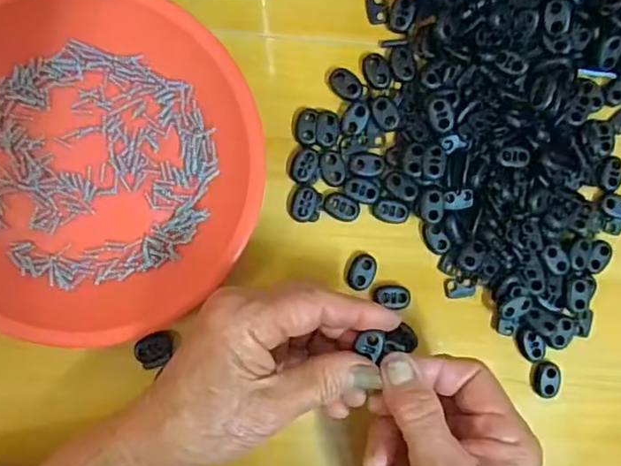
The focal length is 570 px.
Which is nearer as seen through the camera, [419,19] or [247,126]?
[247,126]

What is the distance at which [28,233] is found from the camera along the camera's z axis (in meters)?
0.316

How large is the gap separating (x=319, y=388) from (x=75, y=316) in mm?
143

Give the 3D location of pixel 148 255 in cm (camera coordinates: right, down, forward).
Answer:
(-9.4, 1.3, 32.3)

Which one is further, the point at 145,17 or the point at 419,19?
the point at 419,19

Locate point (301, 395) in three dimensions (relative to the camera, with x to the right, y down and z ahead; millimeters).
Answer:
(-5, 77, 266)

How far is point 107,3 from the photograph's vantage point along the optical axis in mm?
311

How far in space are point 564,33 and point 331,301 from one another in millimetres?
211

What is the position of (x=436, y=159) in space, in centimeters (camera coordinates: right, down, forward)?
(7.2, -4.2, 33.4)

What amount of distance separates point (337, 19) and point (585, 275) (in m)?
0.221

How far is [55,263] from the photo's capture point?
1.039 ft

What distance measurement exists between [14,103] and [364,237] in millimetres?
217

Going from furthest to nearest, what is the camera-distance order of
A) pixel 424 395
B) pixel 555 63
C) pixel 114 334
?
pixel 555 63 > pixel 114 334 > pixel 424 395

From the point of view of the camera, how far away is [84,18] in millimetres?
314

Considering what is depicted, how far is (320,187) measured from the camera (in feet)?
1.110

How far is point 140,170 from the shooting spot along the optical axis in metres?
0.324

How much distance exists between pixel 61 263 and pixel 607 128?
33.6 cm

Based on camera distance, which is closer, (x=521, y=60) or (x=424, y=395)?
(x=424, y=395)

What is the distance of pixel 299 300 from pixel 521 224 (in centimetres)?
15.5

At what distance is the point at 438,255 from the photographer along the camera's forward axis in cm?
35.0

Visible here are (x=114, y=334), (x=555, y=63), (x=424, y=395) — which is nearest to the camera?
(x=424, y=395)

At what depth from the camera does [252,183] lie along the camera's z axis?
31.2cm

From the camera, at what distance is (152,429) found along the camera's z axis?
252 millimetres
